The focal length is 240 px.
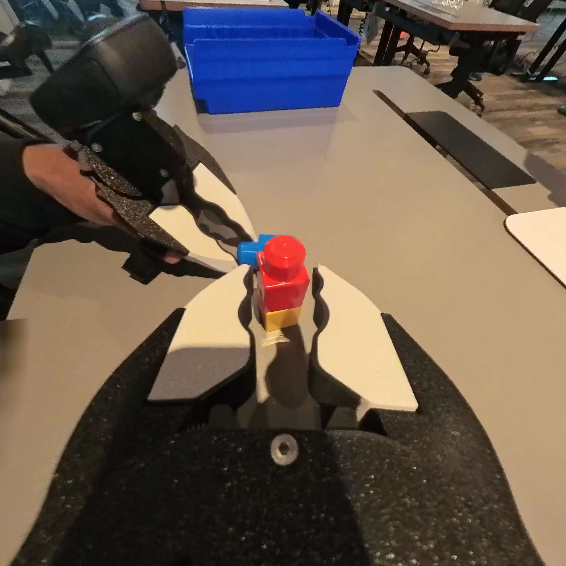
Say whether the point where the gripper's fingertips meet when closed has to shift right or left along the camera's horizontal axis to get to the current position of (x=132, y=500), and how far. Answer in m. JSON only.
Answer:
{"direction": "left", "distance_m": 0.026}

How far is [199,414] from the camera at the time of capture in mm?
64

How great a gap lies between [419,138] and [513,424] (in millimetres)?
460

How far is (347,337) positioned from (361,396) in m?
0.02

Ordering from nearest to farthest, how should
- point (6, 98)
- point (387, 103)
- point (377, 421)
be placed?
point (377, 421)
point (387, 103)
point (6, 98)

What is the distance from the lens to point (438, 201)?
1.112ft

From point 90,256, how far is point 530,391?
1.429 ft

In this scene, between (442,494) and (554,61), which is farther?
(554,61)

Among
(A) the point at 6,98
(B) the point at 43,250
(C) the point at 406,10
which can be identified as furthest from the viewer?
(A) the point at 6,98

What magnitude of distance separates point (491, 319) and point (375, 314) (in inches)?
9.07

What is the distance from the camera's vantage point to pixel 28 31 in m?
0.33

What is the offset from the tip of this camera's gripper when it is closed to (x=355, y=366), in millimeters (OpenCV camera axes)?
(22, 35, -73)

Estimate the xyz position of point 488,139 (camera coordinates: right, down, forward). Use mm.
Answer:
(389, -272, 450)

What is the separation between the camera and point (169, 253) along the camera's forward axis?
211 millimetres

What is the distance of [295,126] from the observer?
0.44 metres

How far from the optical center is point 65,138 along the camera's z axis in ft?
0.53

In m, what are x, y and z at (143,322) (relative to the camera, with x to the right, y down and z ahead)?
(-0.126, 0.036, 0.215)

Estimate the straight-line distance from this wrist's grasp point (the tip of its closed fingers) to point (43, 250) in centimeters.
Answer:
27.7

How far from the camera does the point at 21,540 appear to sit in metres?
0.14

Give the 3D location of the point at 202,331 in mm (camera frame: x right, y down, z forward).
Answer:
(-28, 16, 81)

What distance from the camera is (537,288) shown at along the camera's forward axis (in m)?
0.26

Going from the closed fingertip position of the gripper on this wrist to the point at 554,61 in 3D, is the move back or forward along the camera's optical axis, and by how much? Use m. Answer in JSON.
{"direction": "forward", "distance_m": 2.845}

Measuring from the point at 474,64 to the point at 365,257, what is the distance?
9.616ft

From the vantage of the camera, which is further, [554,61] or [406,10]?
[554,61]

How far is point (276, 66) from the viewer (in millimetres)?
399

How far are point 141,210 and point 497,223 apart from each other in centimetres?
42.2

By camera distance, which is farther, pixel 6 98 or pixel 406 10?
pixel 6 98
